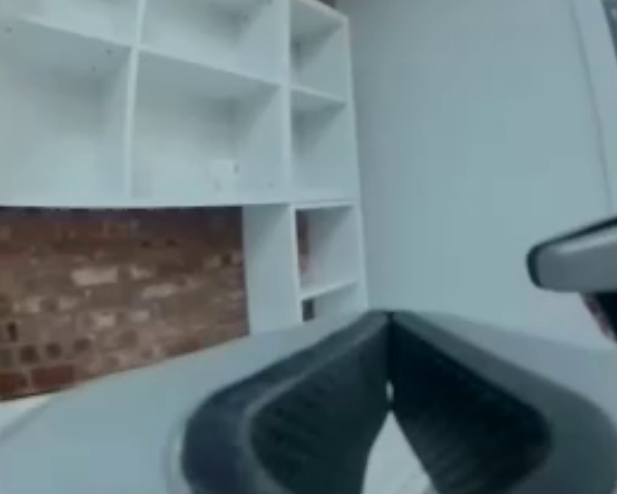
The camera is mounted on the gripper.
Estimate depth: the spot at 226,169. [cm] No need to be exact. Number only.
83
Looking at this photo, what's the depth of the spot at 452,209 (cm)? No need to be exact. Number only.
120
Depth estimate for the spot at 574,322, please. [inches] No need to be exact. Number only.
38
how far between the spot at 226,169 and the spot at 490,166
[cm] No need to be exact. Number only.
83
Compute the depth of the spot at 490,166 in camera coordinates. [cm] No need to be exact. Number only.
108
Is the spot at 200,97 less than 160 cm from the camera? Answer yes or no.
Yes.
